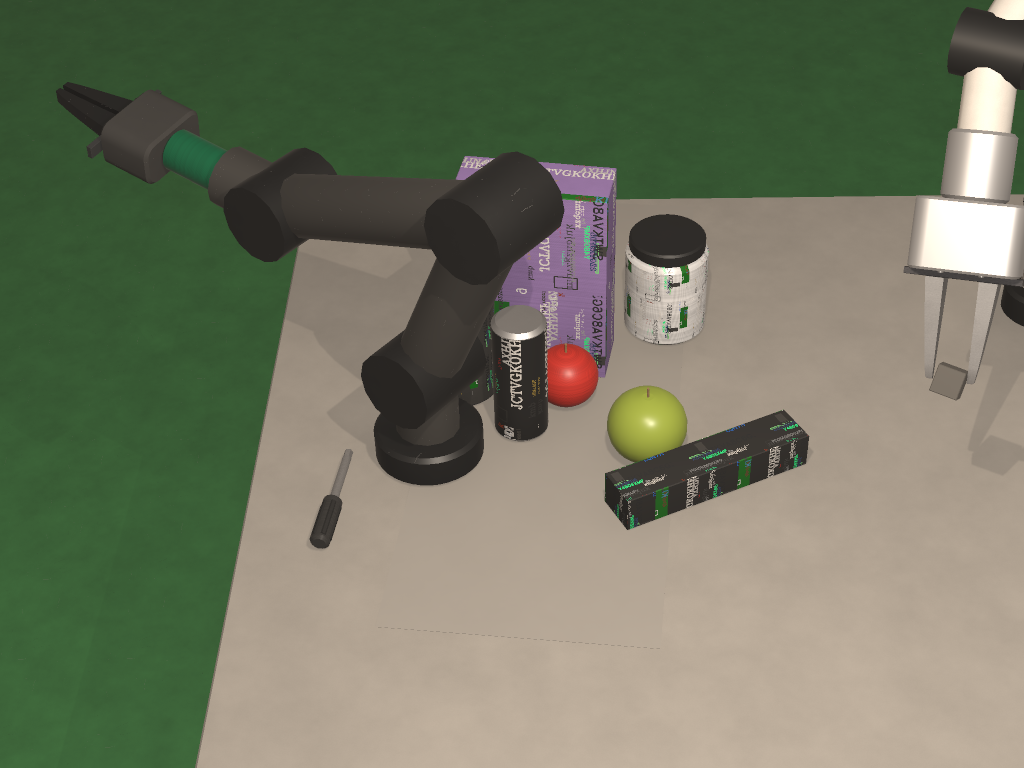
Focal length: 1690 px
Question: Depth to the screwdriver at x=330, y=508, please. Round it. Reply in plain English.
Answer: Maybe 1.6 metres.

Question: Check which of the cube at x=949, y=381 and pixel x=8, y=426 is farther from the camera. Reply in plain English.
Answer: Pixel x=8, y=426, by depth.

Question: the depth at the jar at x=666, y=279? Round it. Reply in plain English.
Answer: 1.7 metres or so.

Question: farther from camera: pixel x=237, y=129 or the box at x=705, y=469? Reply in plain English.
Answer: My answer is pixel x=237, y=129.

